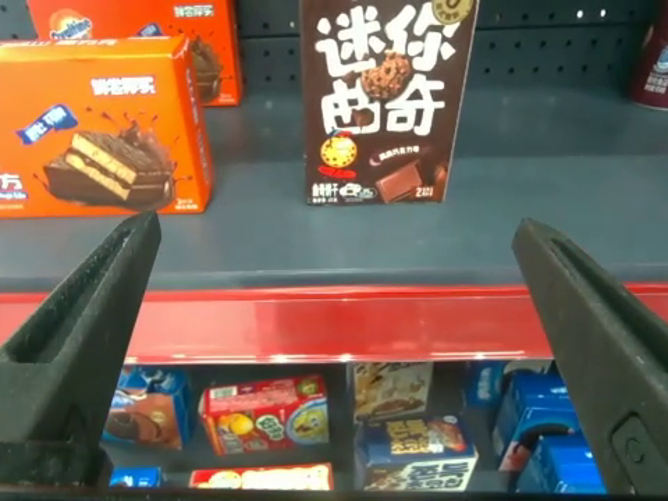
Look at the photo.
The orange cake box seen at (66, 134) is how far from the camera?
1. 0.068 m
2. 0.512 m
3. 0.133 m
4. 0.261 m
4. 0.261 m
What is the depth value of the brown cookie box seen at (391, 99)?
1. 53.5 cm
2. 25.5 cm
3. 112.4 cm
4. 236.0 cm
2. 25.5 cm
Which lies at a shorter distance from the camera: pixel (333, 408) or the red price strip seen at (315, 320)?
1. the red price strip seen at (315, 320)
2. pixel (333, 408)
1. the red price strip seen at (315, 320)
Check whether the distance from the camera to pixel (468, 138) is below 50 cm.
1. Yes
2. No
1. Yes
